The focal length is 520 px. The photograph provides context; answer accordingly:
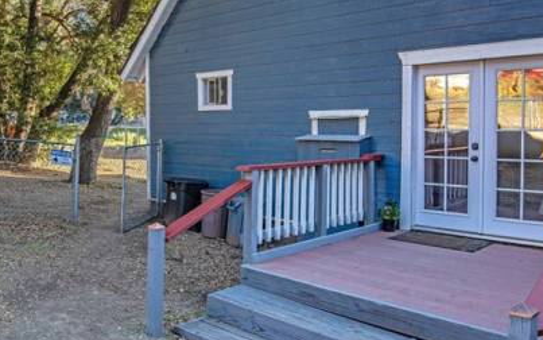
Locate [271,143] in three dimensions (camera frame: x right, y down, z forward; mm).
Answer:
(-27, -379, 7323)

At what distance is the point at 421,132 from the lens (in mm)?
5990

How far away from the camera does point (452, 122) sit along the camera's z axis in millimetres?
5799

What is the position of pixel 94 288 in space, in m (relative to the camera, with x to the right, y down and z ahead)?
(-1.71, 1.13, 5.00)

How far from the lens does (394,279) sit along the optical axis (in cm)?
425

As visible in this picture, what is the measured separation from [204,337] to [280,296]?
2.27 feet

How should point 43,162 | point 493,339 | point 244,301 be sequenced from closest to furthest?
point 493,339 → point 244,301 → point 43,162

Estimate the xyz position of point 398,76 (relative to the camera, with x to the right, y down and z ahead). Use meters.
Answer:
(1.39, -1.07, 6.02)

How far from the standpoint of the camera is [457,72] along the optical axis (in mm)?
5707

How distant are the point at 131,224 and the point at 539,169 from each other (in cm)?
548

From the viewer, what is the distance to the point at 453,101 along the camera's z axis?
5764 mm

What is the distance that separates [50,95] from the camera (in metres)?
12.9

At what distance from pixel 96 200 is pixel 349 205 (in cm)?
623

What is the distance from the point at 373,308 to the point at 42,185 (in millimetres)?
9313

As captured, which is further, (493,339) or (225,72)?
(225,72)

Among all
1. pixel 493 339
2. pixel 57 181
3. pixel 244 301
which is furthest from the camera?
pixel 57 181

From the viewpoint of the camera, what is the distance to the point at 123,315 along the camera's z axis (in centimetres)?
435

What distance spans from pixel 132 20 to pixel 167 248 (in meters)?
7.18

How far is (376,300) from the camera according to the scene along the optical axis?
3.78m

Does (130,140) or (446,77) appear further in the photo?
(130,140)

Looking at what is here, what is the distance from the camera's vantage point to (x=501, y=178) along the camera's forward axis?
5563mm

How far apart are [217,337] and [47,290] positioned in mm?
1890

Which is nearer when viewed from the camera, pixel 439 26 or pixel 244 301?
pixel 244 301
